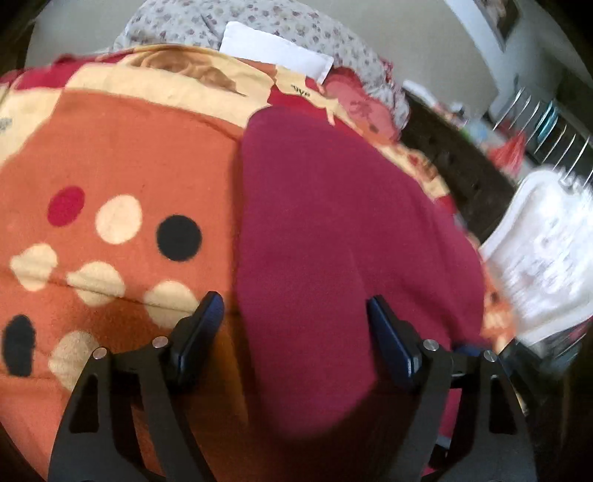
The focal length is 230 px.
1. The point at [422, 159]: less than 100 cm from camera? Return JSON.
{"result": true}
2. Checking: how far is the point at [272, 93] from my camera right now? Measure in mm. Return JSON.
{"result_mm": 341}
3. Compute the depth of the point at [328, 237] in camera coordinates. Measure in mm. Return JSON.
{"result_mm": 121}
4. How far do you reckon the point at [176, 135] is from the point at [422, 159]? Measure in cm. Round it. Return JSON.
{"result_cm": 86}
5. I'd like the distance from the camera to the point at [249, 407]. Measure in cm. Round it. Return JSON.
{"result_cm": 9}
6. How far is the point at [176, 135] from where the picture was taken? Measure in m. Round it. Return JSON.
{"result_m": 0.15}
